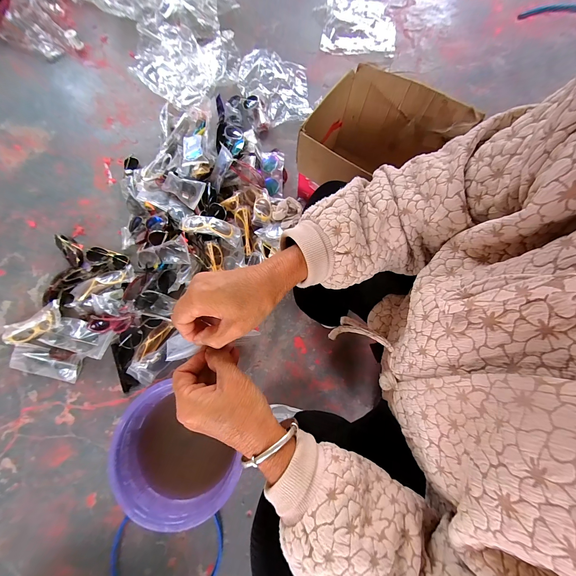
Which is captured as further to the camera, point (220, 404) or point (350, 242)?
point (350, 242)

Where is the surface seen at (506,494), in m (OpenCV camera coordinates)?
(0.116, 0.110, 0.132)

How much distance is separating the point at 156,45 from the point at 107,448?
53.90 inches

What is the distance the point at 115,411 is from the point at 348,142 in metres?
1.061

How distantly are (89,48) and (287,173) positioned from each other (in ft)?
3.282

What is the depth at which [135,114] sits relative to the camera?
92.2 centimetres

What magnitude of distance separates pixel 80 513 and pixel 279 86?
1.406 m

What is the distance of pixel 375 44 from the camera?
3.469 ft

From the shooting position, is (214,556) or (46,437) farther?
(46,437)

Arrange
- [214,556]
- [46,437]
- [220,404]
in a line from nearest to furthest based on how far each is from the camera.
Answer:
1. [220,404]
2. [214,556]
3. [46,437]

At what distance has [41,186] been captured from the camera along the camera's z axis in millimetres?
852

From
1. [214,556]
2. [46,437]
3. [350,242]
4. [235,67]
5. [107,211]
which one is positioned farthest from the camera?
[235,67]

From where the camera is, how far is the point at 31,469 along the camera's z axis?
2.094 feet

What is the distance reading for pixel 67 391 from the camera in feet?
2.238

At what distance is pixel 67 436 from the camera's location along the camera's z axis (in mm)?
661

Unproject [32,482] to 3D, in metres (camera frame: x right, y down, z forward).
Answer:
(-0.646, 0.491, 0.631)

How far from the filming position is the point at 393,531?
196 millimetres

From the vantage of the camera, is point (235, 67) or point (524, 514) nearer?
point (524, 514)

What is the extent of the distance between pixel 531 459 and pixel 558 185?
143 mm

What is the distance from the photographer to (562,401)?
122 millimetres

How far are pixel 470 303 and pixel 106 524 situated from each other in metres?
0.918

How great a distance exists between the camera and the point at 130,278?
0.745 metres

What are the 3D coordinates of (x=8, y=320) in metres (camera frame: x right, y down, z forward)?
(-0.812, 0.095, 0.724)
